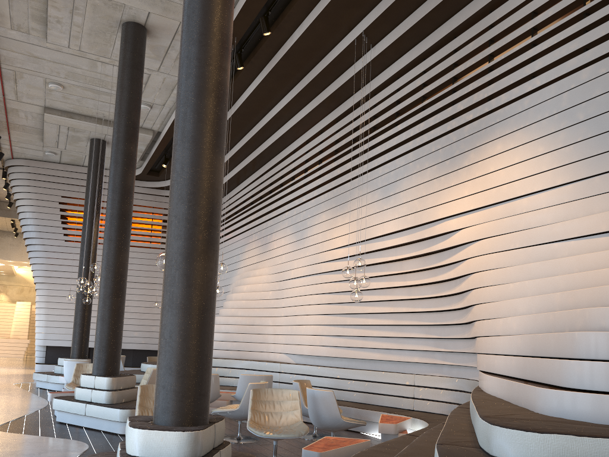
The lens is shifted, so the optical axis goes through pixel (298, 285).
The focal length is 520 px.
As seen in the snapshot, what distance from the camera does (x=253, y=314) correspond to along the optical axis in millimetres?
11021

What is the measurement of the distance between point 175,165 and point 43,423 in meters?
5.43

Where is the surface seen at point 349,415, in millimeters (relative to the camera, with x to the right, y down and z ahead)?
(775, 1948, 7874)

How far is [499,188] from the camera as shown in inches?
222

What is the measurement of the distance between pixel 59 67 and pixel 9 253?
1906cm

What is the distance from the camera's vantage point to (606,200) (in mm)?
4538

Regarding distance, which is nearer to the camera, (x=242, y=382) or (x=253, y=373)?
(x=242, y=382)

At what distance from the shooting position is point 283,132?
34.1ft

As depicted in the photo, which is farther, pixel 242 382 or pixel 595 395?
pixel 242 382

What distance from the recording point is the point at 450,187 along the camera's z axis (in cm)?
637

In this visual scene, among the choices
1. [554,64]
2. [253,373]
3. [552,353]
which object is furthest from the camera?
[253,373]

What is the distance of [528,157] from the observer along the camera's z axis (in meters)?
5.33

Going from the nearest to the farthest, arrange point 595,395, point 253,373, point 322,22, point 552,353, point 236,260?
1. point 595,395
2. point 552,353
3. point 322,22
4. point 253,373
5. point 236,260

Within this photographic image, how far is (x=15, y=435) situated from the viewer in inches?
254

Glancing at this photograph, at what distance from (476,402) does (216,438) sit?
1.90m

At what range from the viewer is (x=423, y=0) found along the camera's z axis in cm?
654

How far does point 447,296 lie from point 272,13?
4829mm

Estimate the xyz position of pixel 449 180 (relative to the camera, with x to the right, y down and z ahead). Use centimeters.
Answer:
(183, -128, 636)

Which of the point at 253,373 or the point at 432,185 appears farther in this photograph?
the point at 253,373

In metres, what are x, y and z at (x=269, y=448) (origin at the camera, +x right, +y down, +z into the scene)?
(-0.35, 1.99, 6.37)

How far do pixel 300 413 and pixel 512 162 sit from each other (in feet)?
11.6

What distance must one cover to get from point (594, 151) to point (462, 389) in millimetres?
3579

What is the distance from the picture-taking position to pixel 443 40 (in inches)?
265
